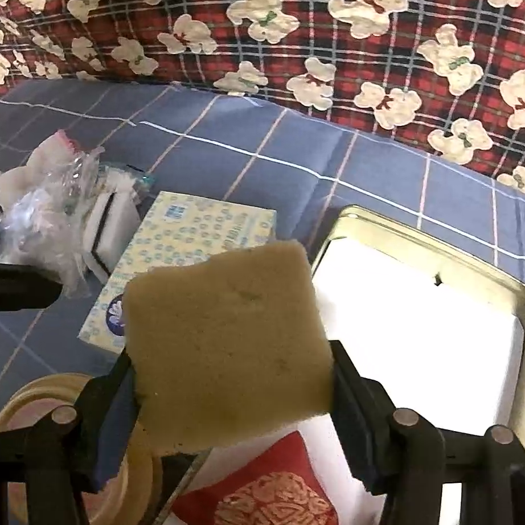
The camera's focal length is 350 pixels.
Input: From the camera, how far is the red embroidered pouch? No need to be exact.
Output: Estimated at 136 mm.
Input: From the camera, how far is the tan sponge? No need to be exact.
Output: Estimated at 101 mm.
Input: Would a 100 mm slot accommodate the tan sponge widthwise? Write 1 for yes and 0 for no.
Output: 1
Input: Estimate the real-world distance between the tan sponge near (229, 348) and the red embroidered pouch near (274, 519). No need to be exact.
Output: Approximately 111 mm.
